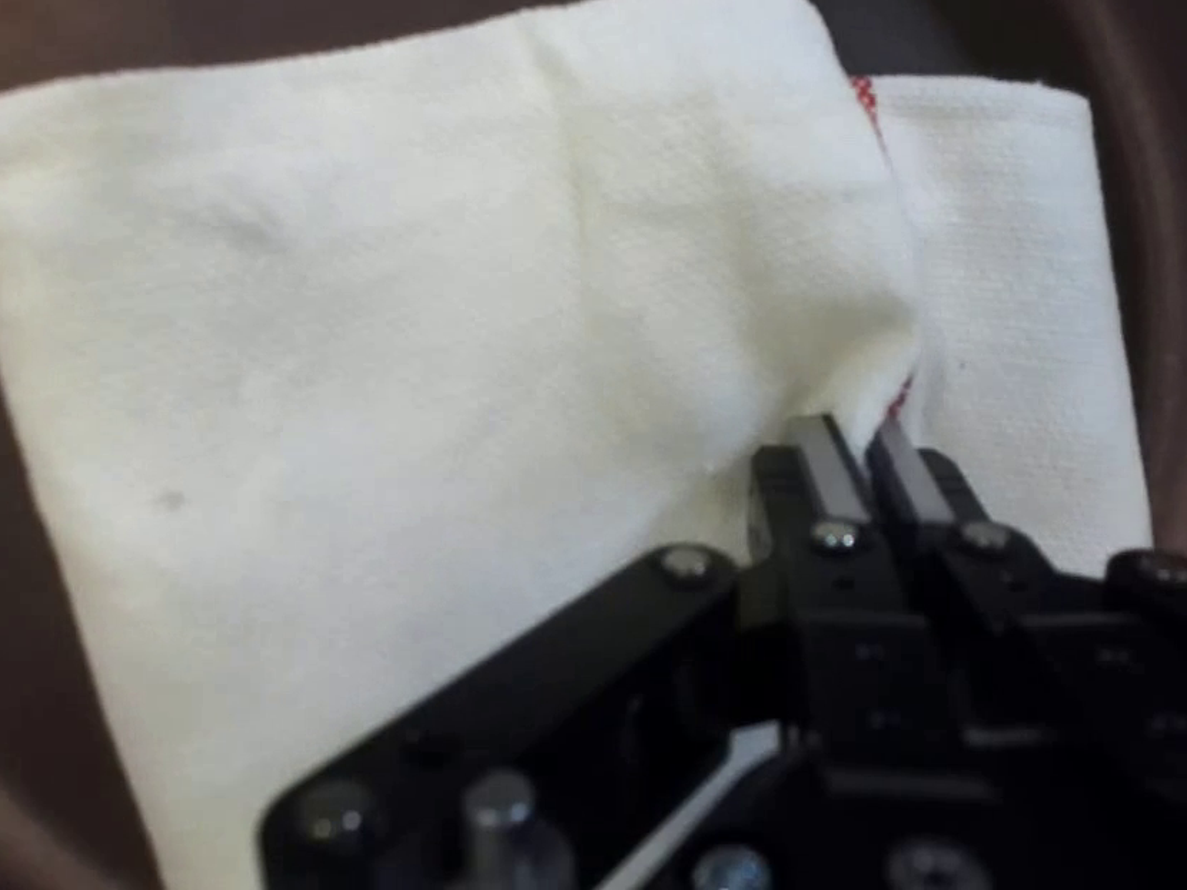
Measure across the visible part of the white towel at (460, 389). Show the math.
Physical size ≈ 17.8 cm
Endpoints: (40, 512), (1099, 204)
Size in pixels = √((1099 - 40)² + (512 - 204)²) = 1103 px
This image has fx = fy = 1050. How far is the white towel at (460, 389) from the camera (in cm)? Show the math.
Depth = focal length · physical size / size in pixels = 1050 · 17.8 / 1103 = 16.9 cm
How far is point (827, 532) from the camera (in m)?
0.13
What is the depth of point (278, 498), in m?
0.16
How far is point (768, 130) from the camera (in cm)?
16.7
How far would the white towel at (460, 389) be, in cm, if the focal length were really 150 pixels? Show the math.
Depth = focal length · physical size / size in pixels = 150 · 17.8 / 1103 = 2.4 cm
